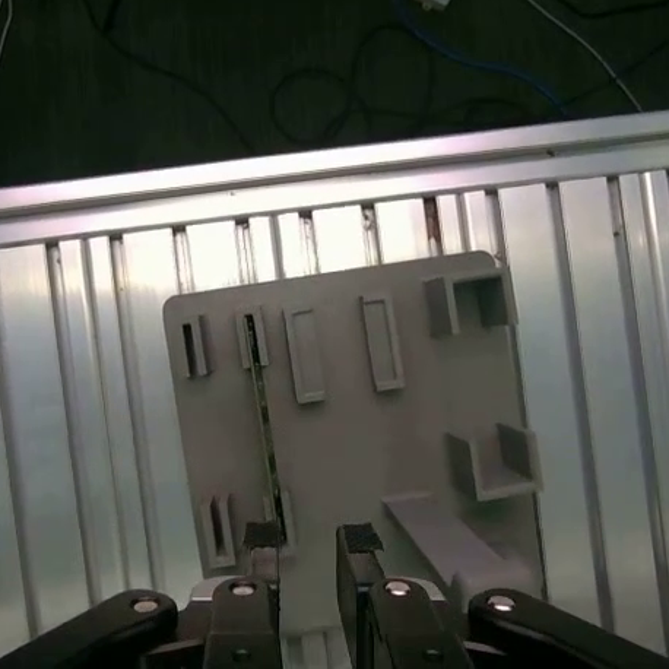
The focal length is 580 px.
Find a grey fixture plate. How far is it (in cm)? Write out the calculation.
Position in the image: (393, 387)
Edge pixels: (187, 472), (522, 421)
Size in pixels = sqrt((522 - 187)^2 + (472 - 421)^2) = 339 px
True size ≈ 20.8 cm
Depth = focal length * true size / size in pixels = 580 * 20.8 / 339 = 35.6 cm
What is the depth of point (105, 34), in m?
1.18
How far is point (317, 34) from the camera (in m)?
1.19
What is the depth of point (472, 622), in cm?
10.9
